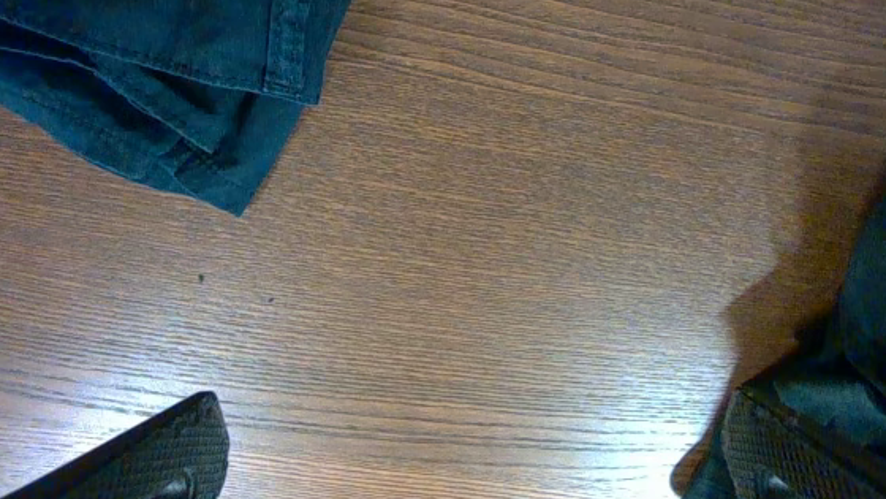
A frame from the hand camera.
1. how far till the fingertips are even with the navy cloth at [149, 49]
9.8 cm
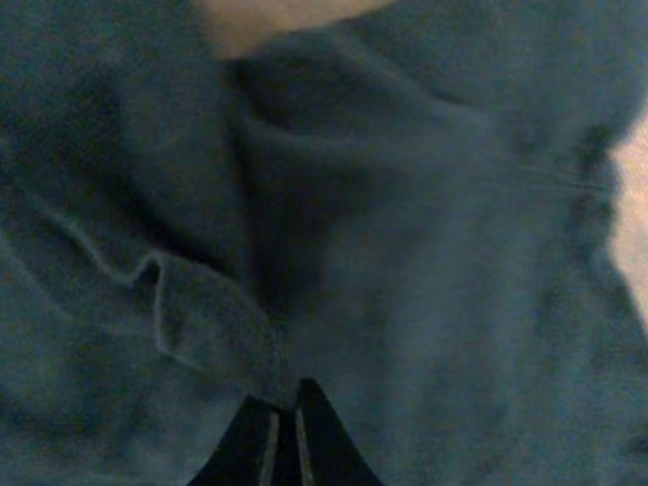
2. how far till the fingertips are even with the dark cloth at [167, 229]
4.4 cm
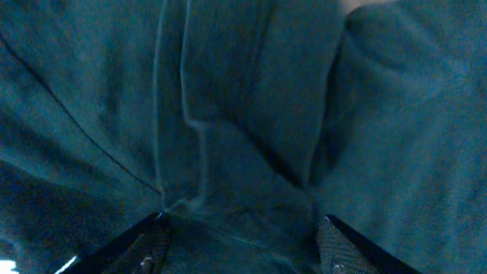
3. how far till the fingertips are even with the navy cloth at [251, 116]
2.8 cm
